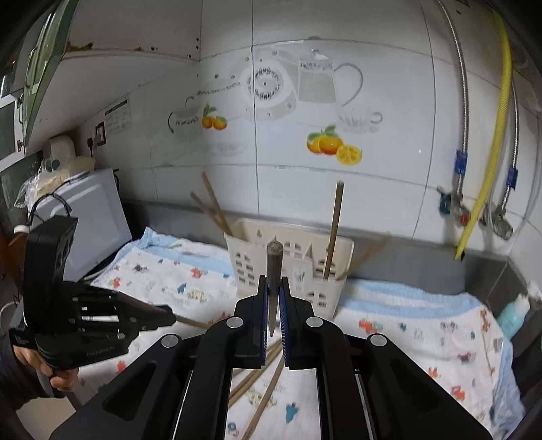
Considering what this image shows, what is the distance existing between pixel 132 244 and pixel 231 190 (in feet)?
1.236

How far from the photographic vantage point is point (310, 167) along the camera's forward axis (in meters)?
0.367

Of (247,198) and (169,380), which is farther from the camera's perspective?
(247,198)

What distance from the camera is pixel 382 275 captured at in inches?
15.21

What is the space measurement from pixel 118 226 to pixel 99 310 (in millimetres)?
477

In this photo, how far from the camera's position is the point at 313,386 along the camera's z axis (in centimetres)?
23.1

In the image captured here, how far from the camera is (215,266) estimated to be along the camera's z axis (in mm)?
473

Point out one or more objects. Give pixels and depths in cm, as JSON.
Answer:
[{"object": "holder", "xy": [288, 264], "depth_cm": 28.6}]

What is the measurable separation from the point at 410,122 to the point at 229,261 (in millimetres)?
473

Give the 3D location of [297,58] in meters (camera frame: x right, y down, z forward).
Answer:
(0.047, -0.301, 0.270)

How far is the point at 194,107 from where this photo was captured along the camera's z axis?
14.93 inches

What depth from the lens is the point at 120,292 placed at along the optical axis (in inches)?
7.26

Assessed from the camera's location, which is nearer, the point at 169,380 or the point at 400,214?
the point at 169,380

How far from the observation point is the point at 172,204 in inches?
20.88

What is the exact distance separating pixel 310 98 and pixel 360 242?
28.2 centimetres

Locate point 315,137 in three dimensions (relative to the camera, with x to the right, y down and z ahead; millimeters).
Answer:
(80, -163, 337)

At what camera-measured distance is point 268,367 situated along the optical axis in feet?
0.864

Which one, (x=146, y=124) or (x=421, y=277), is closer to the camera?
(x=421, y=277)
